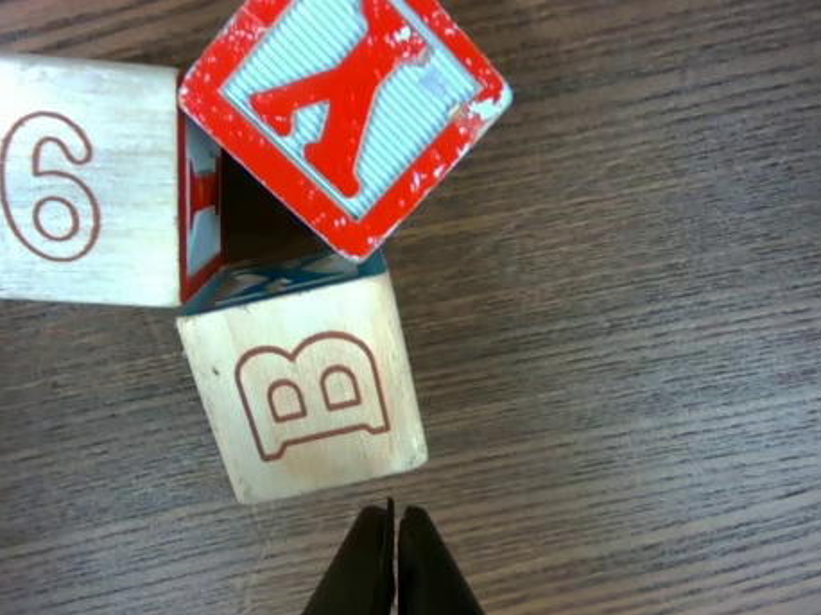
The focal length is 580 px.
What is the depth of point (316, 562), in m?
0.124
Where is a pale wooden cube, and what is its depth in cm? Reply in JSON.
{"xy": [69, 223], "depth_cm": 7.1}
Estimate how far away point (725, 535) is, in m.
0.132
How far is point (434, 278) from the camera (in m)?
0.108
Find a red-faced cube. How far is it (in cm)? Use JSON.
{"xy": [348, 92], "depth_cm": 7.0}
